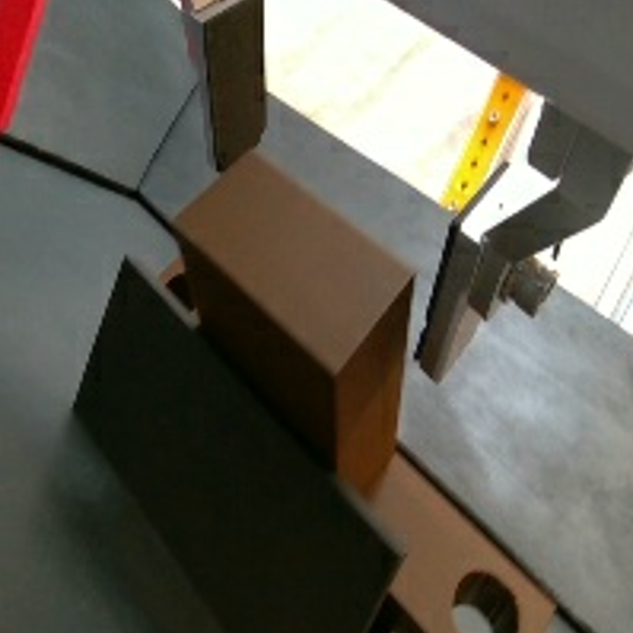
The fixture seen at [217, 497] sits 147 mm from the camera.
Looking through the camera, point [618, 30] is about 58 mm away.
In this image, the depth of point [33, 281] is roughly 239 mm.
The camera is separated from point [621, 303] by 473 mm.
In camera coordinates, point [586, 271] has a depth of 493 mm.
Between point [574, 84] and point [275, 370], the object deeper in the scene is point [275, 370].
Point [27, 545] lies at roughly 124 mm from the camera.
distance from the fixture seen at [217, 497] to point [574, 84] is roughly 121 mm
